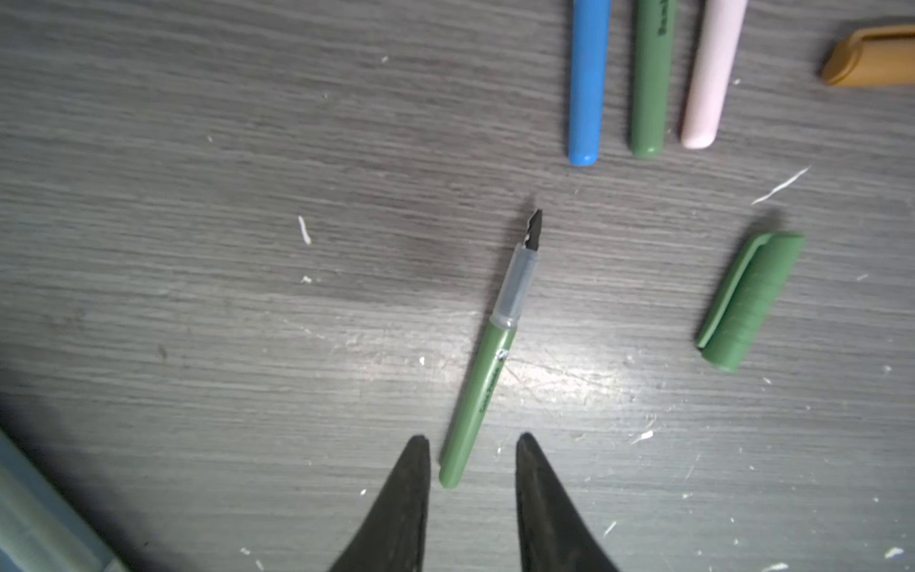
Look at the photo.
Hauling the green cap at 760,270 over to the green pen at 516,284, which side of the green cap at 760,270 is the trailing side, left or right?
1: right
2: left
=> 1
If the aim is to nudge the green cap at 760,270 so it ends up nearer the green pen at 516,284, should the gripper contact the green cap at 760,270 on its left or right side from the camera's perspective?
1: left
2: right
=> 2
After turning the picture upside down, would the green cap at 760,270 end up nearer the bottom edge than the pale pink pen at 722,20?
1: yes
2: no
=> 2
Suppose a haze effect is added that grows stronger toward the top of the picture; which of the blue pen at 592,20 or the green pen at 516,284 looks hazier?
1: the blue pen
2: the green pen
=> 1
